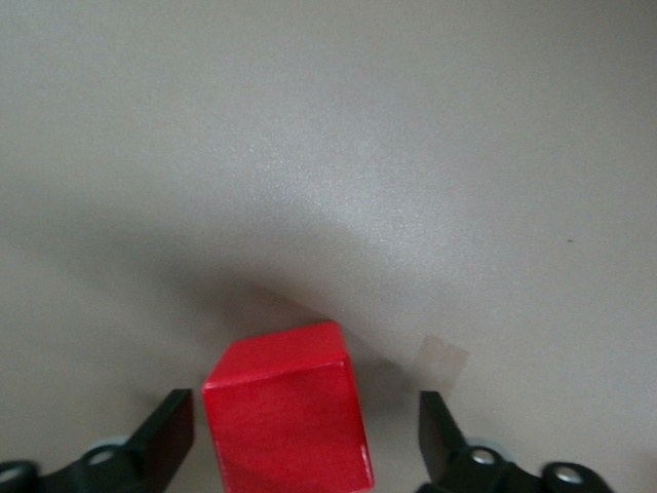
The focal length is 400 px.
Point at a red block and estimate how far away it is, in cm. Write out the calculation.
Location: (279, 392)
Edge pixels: (211, 433), (358, 403)
Size in the image = √((358 − 211)² + (433 − 403)²) = 150 px
True size ≈ 4.7 cm
Depth = focal length × true size ÷ size in the image = 400 × 4.7 ÷ 150 = 12.5 cm
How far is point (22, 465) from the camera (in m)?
0.100
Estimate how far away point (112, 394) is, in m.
0.167
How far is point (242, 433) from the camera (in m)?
0.124
